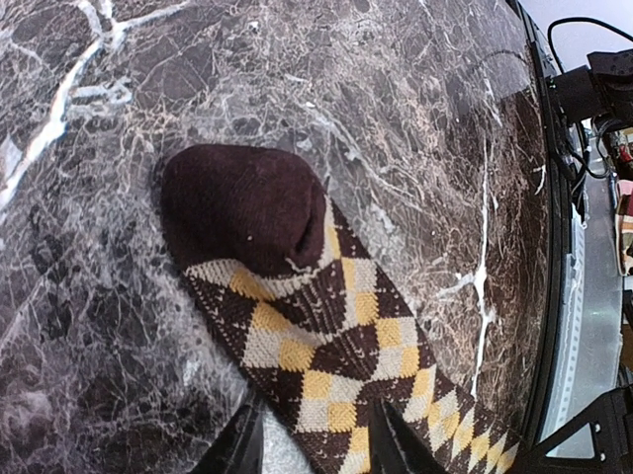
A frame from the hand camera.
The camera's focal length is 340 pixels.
1. what depth is point [286, 282] at
[centimetres] A rough figure will do.
Approximately 10 centimeters
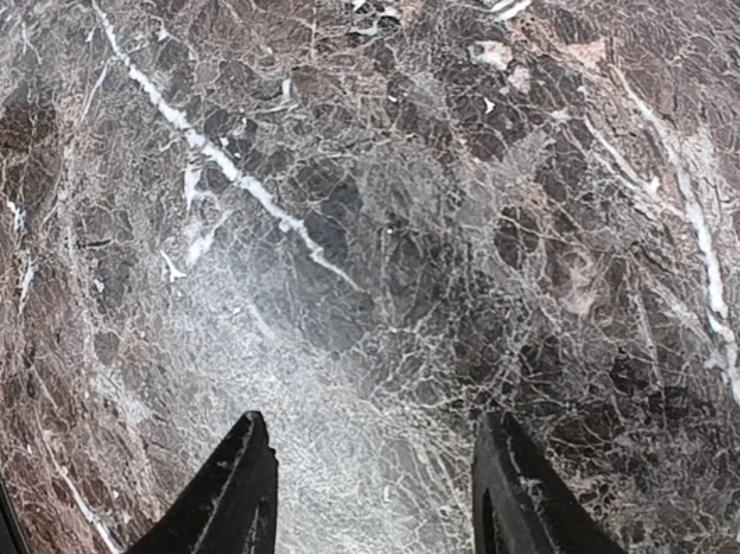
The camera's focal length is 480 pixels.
2. what depth is point [364, 131] at
[centimetres] A rough figure will do.
Approximately 17 centimeters
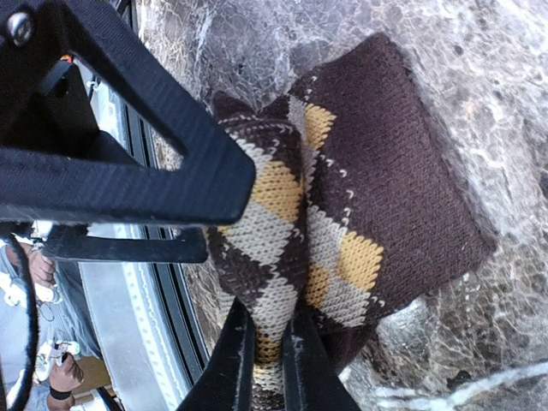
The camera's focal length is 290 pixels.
3. what depth is point [483, 321] at
[centimetres] A rough figure will do.
Approximately 6 centimeters
